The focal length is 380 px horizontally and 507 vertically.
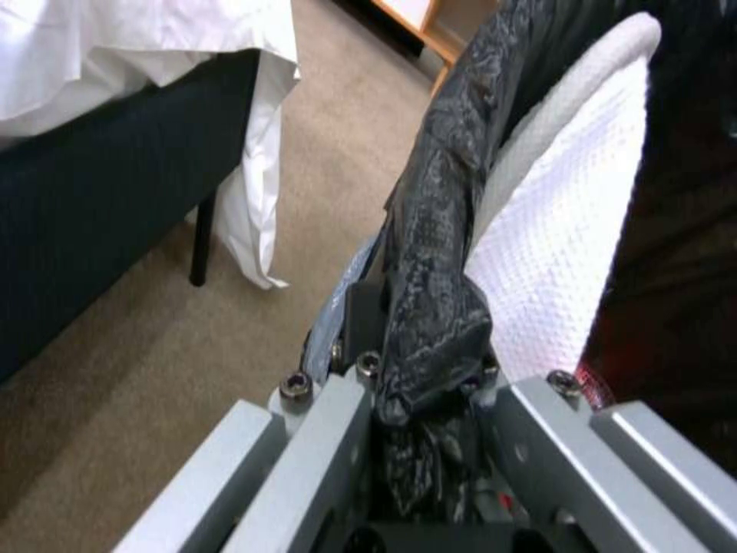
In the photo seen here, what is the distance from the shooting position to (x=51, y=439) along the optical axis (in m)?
0.452

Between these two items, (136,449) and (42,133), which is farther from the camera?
(136,449)

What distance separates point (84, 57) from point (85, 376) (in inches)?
15.53

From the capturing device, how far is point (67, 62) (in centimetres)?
21.9

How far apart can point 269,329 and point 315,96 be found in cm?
72.1

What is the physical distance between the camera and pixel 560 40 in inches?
4.82

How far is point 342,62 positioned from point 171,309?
106.0 cm

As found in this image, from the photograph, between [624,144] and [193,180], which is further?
[193,180]

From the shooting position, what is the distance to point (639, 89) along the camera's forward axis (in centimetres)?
12.1

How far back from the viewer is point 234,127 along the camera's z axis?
1.654 feet

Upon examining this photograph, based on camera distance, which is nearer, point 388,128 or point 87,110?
point 87,110

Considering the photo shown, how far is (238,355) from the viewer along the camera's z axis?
0.615 meters

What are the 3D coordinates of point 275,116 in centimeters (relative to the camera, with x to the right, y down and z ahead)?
(-14.7, -18.5, 58.8)

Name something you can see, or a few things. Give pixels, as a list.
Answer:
- crinkled bag (437, 307)

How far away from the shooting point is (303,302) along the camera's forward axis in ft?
2.386

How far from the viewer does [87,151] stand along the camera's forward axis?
0.949 ft

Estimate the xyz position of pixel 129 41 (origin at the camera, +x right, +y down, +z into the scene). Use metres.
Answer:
(-0.175, -0.127, 0.271)

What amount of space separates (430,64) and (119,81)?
70.38 inches
